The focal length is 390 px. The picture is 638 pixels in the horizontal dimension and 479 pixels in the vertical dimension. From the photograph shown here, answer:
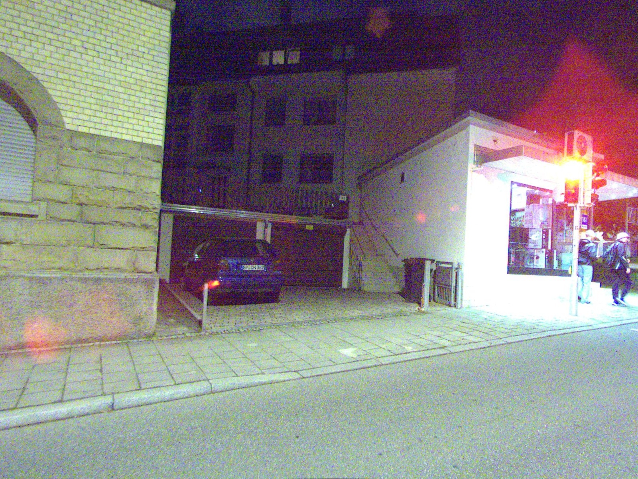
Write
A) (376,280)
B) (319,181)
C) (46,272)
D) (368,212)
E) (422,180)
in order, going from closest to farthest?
(46,272), (422,180), (376,280), (368,212), (319,181)

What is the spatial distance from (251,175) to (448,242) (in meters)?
12.3

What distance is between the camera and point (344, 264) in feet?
45.4

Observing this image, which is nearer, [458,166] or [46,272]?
[46,272]

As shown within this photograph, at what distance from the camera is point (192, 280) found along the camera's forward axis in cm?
927

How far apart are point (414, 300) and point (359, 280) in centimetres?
343

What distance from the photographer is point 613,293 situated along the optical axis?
9545 millimetres

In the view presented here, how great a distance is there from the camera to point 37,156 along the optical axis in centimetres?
507

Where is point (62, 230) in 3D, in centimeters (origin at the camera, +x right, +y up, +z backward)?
(-329, 12, -519)

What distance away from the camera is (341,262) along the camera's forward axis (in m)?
13.8

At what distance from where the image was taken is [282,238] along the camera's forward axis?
13.1m

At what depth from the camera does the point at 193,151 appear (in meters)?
20.0

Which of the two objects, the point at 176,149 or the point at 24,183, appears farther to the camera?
the point at 176,149

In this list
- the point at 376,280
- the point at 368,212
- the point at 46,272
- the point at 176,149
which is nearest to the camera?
the point at 46,272

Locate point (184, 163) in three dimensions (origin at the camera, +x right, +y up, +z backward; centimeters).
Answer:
(-667, 364, -1989)

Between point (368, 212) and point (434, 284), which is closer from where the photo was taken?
point (434, 284)

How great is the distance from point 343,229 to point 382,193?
6.28 feet

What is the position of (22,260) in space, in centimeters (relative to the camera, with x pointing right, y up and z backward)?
(-368, -25, -504)

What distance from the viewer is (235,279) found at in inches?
316

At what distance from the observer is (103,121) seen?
5.46 meters

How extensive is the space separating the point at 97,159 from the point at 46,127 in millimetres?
639

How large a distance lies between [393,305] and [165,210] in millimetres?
7524

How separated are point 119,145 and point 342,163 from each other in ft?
42.0
